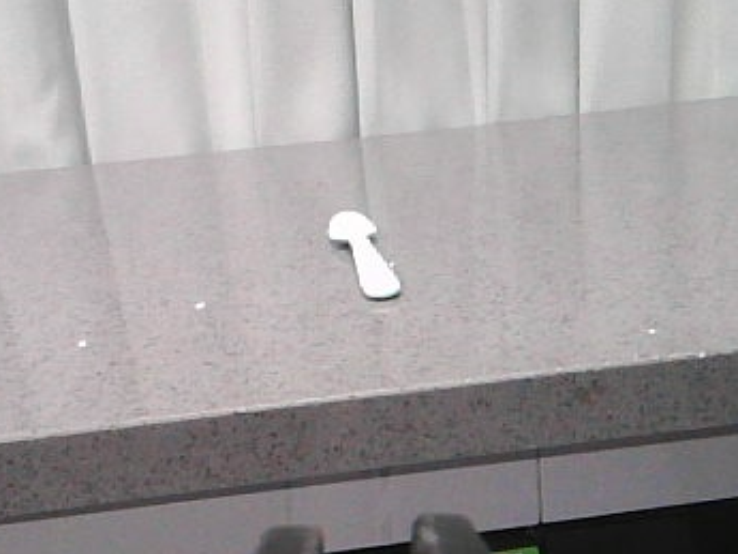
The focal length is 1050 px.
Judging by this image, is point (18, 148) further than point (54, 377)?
Yes

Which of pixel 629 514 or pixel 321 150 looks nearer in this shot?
pixel 629 514

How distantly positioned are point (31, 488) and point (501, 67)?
0.745 meters

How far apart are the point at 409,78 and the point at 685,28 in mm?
292

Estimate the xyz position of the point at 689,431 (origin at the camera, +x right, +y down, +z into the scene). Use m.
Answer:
(0.157, 0.076, 0.521)

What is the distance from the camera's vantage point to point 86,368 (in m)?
0.549

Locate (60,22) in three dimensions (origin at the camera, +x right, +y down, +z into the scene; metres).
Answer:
(-0.299, -0.246, 1.046)

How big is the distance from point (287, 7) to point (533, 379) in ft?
2.188

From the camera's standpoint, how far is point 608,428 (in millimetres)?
505

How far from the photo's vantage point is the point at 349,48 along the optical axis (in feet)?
3.547

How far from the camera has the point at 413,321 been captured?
1.884 ft

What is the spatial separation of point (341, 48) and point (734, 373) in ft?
2.199

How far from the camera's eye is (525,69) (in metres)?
1.103

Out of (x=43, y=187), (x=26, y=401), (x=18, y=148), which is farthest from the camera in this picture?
(x=18, y=148)

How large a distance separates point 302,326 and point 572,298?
14.9 cm

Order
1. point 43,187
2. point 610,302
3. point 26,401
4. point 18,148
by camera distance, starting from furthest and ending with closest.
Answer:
1. point 18,148
2. point 43,187
3. point 610,302
4. point 26,401

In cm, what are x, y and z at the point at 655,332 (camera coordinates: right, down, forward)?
(14.2, 2.8, 53.0)

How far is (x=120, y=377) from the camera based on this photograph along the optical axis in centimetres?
53.5

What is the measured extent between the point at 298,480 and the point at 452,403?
84mm

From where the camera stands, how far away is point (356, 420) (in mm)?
491

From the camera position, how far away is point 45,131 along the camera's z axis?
1.070 m

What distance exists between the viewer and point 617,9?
108.9 cm
